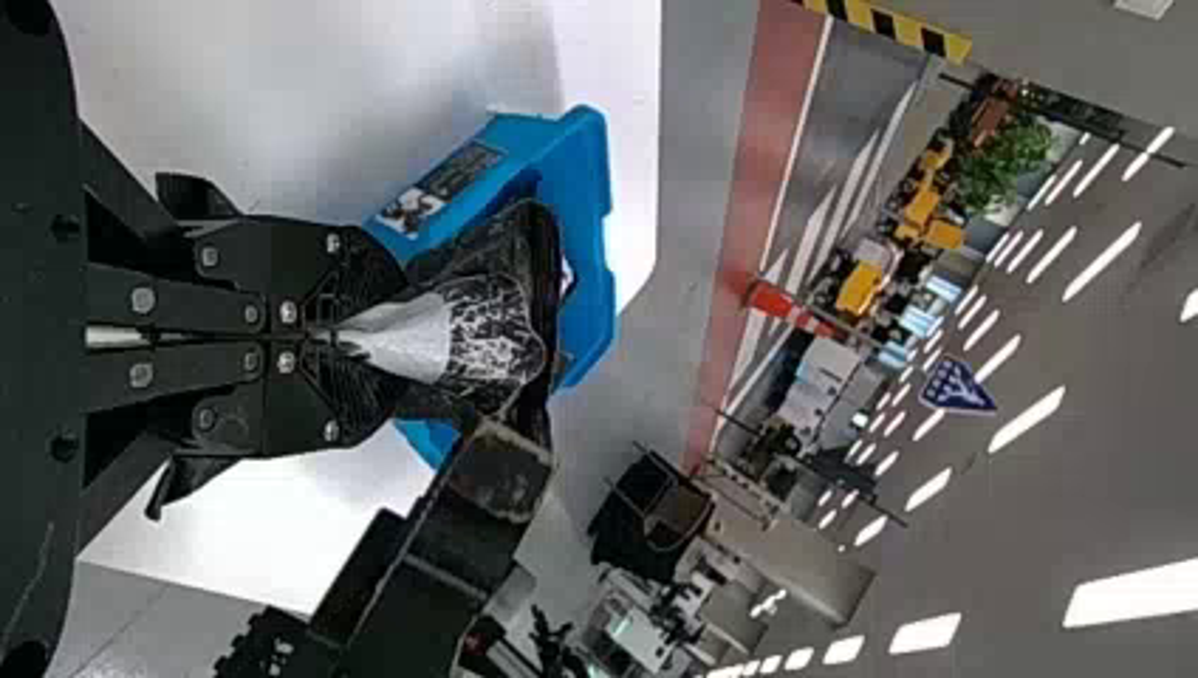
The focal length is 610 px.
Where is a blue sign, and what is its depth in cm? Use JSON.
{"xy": [959, 385], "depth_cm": 450.0}
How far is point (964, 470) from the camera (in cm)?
616.2
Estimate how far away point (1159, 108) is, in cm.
186.6
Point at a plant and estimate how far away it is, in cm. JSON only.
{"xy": [1004, 162], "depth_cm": 922.7}
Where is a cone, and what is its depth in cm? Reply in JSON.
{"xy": [769, 298], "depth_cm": 500.3}
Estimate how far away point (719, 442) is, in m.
8.054
